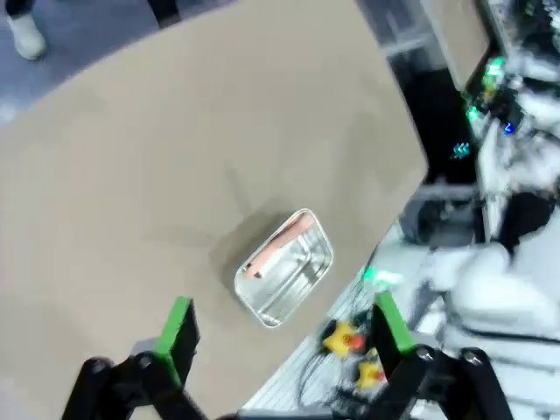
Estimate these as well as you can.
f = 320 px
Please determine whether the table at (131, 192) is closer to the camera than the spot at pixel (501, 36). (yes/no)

yes

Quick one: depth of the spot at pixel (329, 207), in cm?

62.7cm

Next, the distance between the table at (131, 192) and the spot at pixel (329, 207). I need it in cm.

37.7cm

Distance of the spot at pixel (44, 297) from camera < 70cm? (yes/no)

yes

